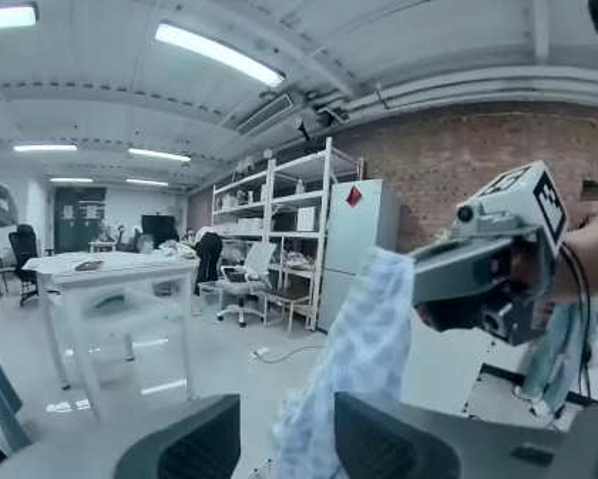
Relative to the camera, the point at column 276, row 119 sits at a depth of 299.0 cm.
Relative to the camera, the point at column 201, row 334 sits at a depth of 179.5 cm.
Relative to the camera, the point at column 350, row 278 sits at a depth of 198.4 cm.
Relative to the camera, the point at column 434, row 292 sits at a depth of 14.2 cm.
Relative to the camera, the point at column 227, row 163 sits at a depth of 513.3 cm.
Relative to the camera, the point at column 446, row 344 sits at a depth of 77.2 cm.
